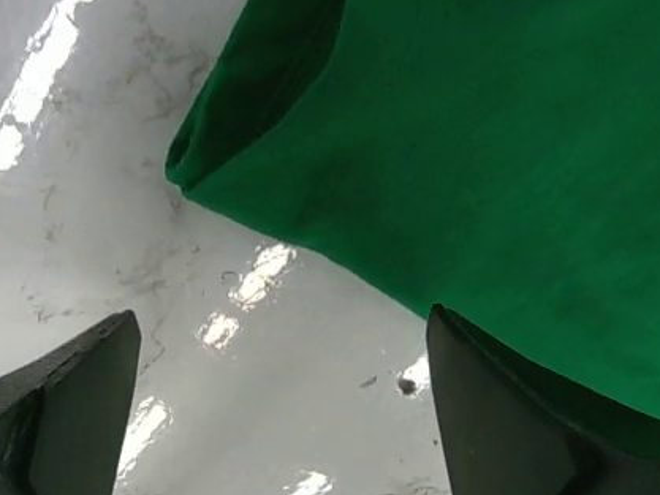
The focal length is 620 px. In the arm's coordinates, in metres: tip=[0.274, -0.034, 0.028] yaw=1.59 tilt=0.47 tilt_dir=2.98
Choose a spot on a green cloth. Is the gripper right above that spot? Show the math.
Green cloth: pixel (493, 89)
Spot straight below the gripper: (273, 289)
Gap right in the picture: about 0.048 m
Gap up in the picture: about 0.055 m
Picture right, in the arm's axes = (cos(yaw), sin(yaw)) = (cos(1.59), sin(1.59)) = (-0.019, 1.000)
Picture up, in the arm's axes = (-sin(yaw), cos(yaw)) = (-1.000, -0.019)
Move = gap right * picture right + gap up * picture up = 0.048 * (-0.019, 1.000) + 0.055 * (-1.000, -0.019) = (-0.056, 0.047) m
Target = tip + move = (0.274, -0.034) + (-0.056, 0.047) = (0.218, 0.013) m
Distance to move = sqrt((-0.056)^2 + 0.047^2) = 0.073 m
Lined up (within 0.02 m)? 0.073 >= 0.02, so no
